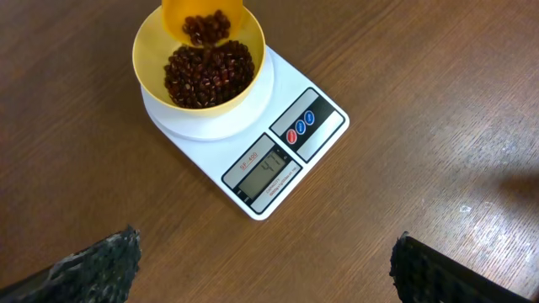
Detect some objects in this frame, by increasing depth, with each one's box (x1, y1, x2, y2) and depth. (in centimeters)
- yellow bowl: [132, 7, 265, 116], 26.4 cm
- white digital kitchen scale: [142, 46, 350, 220], 28.7 cm

